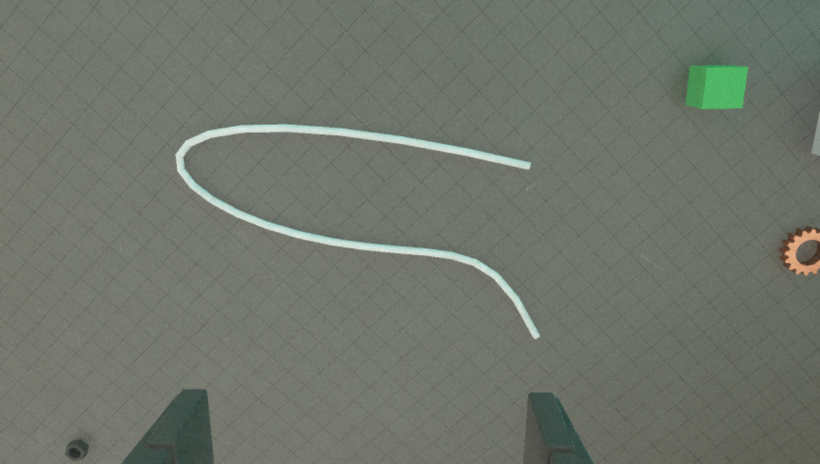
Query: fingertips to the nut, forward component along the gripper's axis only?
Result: 254 mm
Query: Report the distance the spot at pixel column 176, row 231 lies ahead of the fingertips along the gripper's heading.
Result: 254 mm
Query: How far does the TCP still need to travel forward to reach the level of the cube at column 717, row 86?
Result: 228 mm
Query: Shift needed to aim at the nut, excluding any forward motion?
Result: left by 234 mm, then down by 196 mm
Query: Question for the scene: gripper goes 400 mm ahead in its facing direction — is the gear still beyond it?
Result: no
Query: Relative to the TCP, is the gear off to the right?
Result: yes
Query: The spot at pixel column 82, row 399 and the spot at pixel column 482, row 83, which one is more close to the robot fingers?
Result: the spot at pixel column 482, row 83
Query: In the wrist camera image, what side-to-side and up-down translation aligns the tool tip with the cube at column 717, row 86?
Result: right by 178 mm, then up by 63 mm
